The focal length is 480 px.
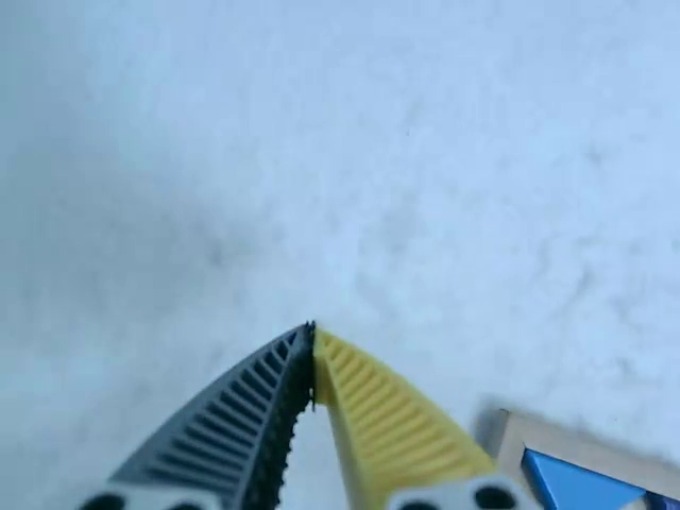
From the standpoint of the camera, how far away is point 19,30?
0.582ft

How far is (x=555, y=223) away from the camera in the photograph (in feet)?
0.607

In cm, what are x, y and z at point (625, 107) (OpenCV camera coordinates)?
(11.4, -5.9, 19.2)

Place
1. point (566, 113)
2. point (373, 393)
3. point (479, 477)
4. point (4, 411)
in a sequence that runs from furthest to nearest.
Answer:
point (566, 113) > point (4, 411) > point (373, 393) > point (479, 477)

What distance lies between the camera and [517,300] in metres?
0.181

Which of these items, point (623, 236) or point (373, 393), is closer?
point (373, 393)

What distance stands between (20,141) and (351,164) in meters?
0.120

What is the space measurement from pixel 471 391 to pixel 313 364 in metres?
0.080

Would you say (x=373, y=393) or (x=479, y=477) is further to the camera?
(x=373, y=393)

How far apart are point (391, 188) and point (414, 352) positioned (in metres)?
0.062

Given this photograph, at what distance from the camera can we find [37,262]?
16.9 centimetres

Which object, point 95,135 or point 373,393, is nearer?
point 373,393

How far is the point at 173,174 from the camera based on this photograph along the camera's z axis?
0.176 meters

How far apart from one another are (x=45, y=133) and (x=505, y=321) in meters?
0.182

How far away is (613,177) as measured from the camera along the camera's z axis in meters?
0.189

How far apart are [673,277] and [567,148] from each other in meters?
0.065

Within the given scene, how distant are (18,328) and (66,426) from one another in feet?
0.123

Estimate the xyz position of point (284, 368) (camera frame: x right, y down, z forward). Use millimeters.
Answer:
(-13, 25, 109)

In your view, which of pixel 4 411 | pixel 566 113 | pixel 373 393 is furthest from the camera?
pixel 566 113

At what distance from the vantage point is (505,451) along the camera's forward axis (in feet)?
0.551

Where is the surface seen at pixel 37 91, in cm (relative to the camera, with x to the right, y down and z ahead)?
(-11.0, -6.0, 17.5)

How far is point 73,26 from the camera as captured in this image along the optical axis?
179mm

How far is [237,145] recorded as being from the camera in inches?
7.05
